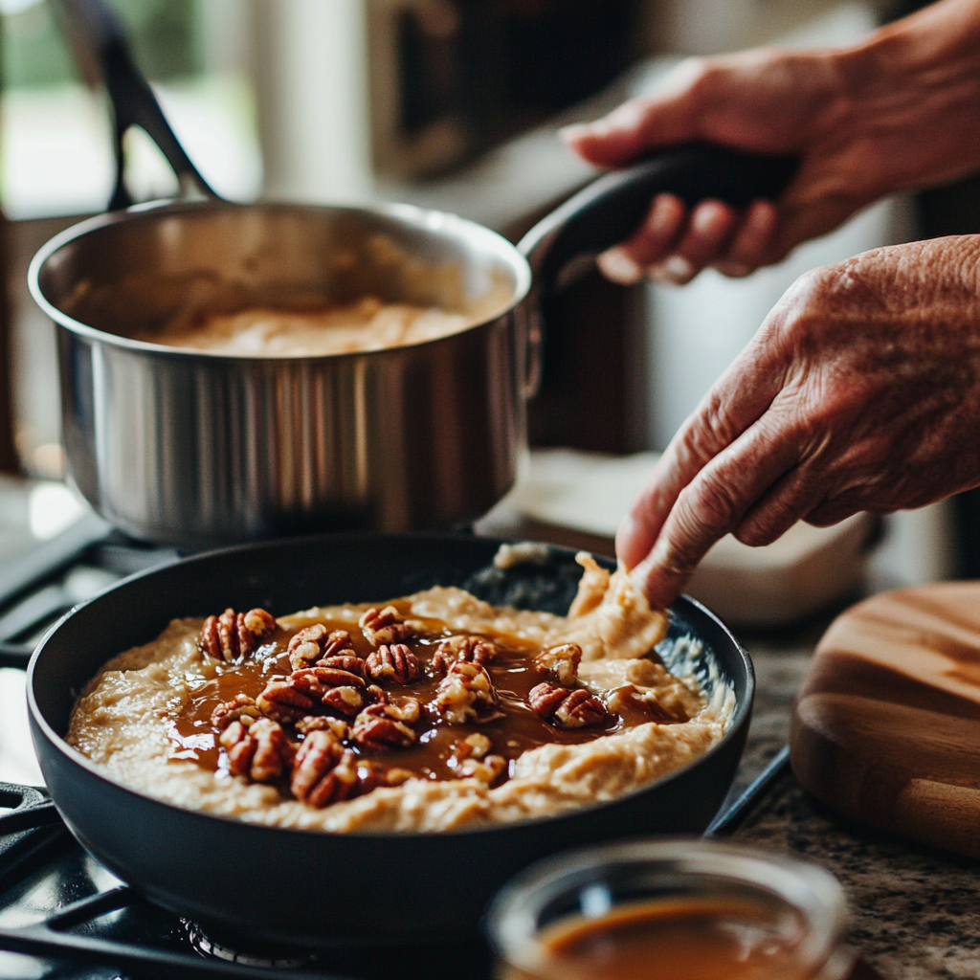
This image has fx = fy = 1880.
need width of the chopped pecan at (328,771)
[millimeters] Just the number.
23
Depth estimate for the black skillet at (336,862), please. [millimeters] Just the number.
567
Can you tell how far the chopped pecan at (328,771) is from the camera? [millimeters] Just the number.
642
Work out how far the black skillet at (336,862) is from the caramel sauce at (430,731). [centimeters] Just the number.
11.7
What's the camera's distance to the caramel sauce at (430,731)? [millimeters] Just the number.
679
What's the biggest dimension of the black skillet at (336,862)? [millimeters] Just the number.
222
